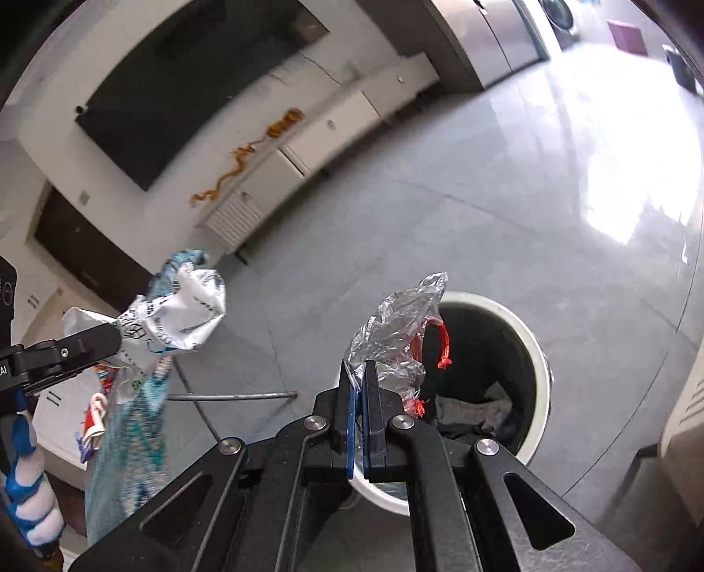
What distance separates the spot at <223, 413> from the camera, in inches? 34.4 in.
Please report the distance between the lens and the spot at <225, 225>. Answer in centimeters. 136.6 cm.
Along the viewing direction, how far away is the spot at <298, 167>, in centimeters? It's roughly 137.6 cm from the lens.
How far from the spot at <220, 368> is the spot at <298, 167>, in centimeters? I'd say 112.0 cm.
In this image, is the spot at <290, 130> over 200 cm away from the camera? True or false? False
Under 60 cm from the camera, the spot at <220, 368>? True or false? False
